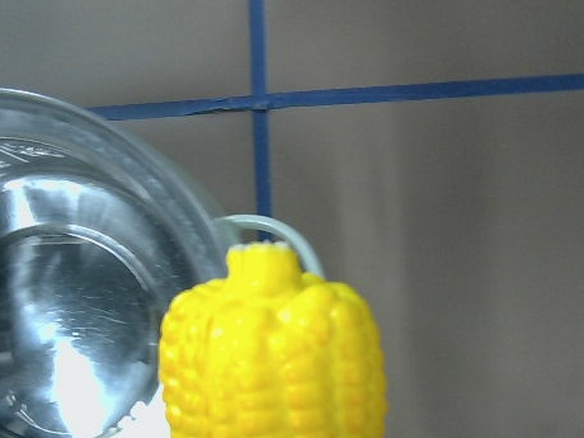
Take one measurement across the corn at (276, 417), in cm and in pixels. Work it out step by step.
True size ≈ 4.7 cm
Edge pixels: (168, 417), (382, 417)
Size in the image = 382 − 168 = 214 px
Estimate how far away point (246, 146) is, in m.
0.38
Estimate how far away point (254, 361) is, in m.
0.12
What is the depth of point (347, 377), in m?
0.12
